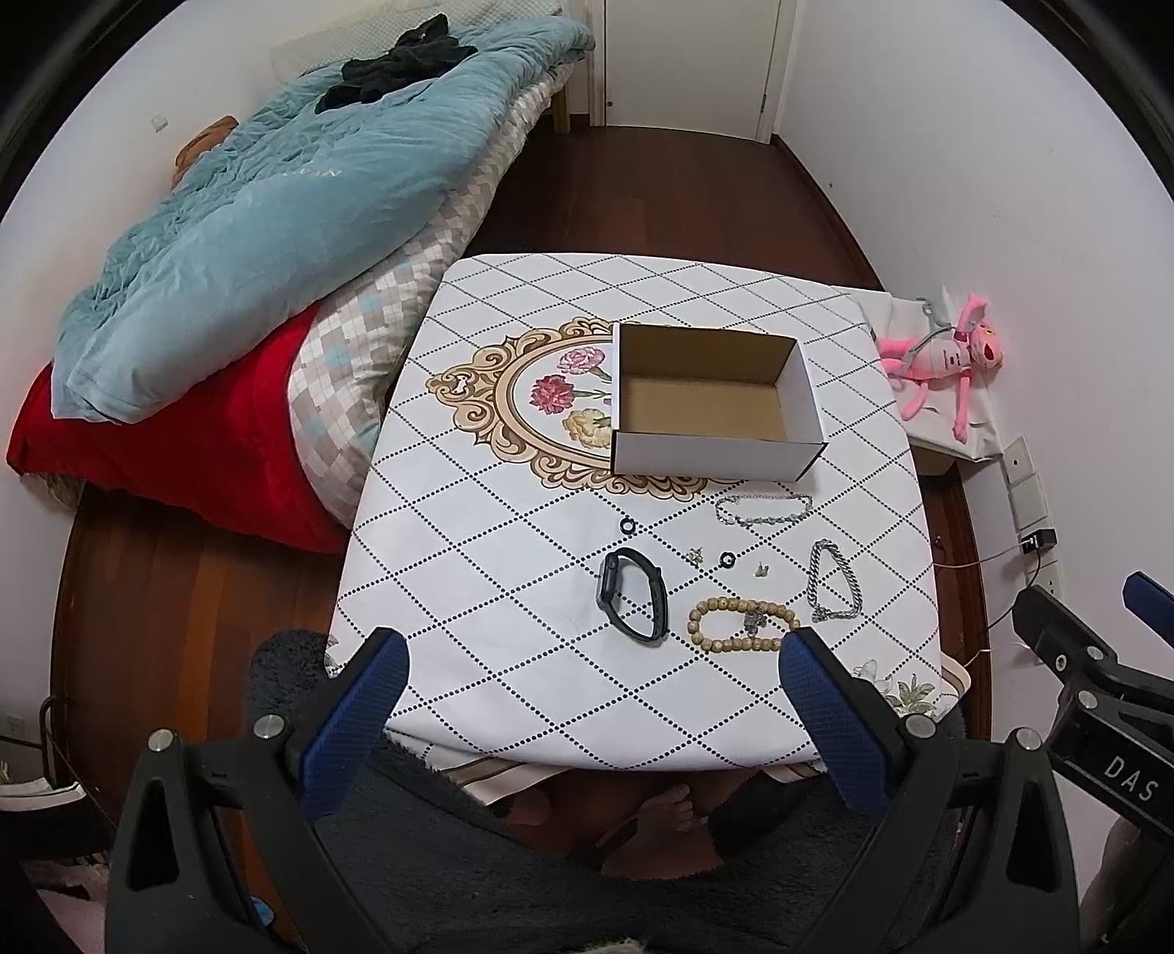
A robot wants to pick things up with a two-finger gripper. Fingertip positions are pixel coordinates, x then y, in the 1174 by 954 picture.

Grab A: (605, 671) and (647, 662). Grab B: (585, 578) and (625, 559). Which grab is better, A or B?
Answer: B

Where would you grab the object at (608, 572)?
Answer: [[572, 594], [641, 562]]

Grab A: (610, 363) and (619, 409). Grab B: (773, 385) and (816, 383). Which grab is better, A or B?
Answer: B

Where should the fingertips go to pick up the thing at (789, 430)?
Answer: [[698, 483], [707, 432]]

